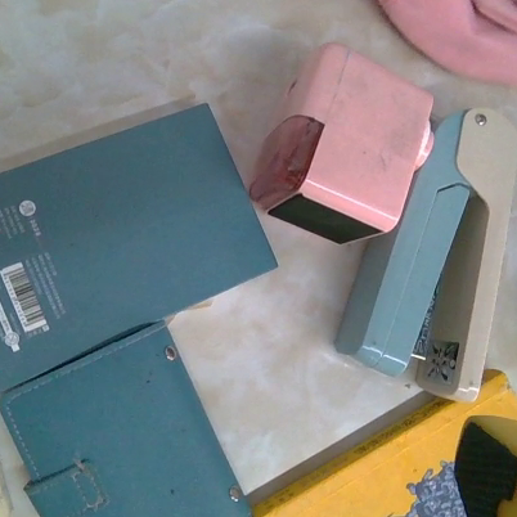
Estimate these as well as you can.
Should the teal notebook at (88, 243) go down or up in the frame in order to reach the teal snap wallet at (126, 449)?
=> Down.
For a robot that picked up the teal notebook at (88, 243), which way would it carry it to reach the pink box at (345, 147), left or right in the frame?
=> Right.
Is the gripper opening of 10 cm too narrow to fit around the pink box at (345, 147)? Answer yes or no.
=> No.
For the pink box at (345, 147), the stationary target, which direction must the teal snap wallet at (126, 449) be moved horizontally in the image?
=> Right.
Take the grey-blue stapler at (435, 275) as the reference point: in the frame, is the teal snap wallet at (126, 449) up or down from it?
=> Down.
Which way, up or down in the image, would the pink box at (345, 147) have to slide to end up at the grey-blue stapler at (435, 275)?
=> Down.
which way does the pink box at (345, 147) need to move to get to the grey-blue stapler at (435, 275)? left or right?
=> Right.
